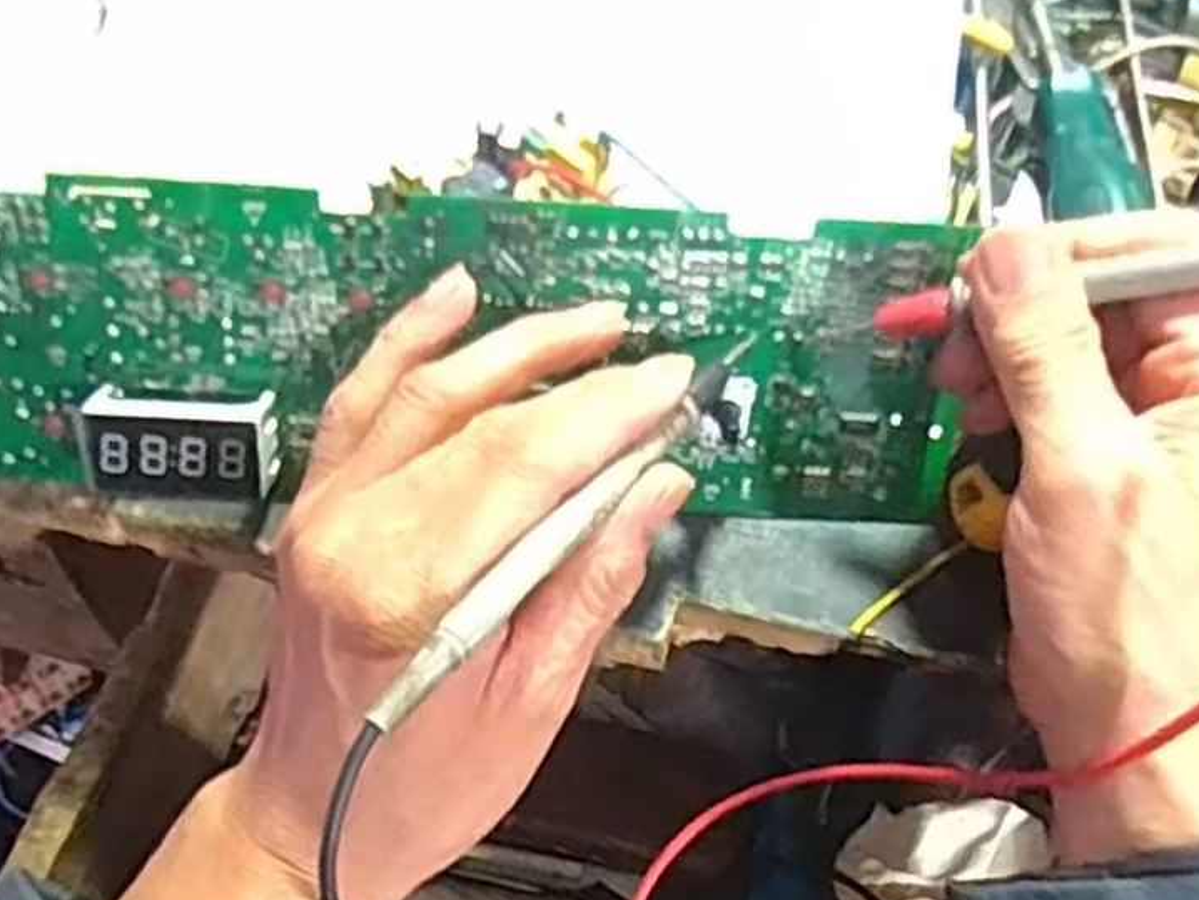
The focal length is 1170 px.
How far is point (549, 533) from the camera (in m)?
0.27
